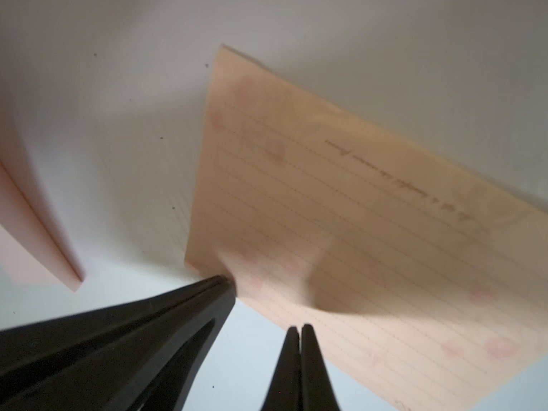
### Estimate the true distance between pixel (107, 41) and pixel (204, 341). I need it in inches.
4.7 inches

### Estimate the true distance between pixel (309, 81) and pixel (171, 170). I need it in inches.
2.7 inches

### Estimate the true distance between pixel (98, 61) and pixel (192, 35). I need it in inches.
1.7 inches

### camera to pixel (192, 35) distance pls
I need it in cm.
8.1 centimetres

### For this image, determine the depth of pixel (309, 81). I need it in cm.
7.3 centimetres

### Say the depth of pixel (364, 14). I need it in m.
0.061 metres

